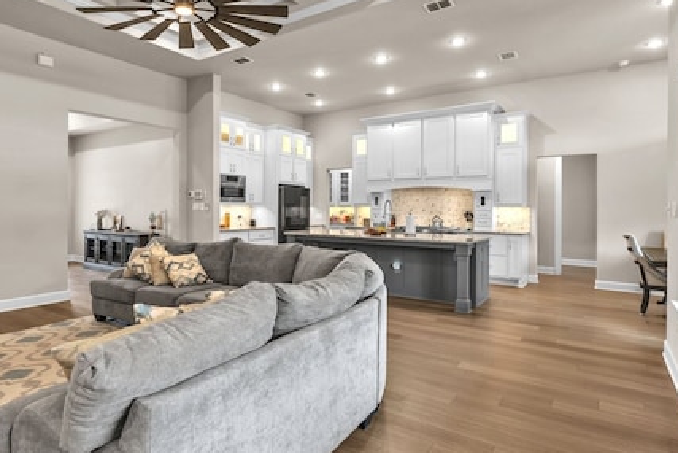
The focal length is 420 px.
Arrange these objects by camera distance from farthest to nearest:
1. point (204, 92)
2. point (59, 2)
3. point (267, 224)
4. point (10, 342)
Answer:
point (267, 224)
point (204, 92)
point (59, 2)
point (10, 342)

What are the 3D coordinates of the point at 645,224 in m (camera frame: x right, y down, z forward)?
(4.54, -0.03, 6.94)

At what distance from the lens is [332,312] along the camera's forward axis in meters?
2.08

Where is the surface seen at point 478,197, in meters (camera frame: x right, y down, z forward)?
(2.43, -0.52, 7.86)

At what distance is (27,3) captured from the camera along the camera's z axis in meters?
4.19

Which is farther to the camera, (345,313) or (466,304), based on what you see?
(466,304)

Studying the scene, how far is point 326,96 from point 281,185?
1999 mm

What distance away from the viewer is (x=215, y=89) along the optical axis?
680 cm

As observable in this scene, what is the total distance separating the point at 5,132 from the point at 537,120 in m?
8.02

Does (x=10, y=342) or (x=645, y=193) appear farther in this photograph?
(x=645, y=193)

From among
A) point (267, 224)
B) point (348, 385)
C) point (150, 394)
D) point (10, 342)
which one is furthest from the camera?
point (267, 224)

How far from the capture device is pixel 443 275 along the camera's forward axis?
562cm

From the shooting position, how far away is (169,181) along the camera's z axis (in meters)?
7.44

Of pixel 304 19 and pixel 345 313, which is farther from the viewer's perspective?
pixel 304 19

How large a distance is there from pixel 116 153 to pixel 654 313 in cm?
937

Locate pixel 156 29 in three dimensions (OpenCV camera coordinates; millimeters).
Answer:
(-1744, -1872, 3827)

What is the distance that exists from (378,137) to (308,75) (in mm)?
2021

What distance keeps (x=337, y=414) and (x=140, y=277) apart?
123 inches

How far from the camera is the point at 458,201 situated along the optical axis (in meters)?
8.44

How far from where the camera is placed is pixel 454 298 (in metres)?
5.54

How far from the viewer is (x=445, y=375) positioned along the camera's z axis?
10.9 feet

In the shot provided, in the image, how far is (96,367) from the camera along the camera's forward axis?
1077 mm

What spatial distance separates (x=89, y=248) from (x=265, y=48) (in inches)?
227
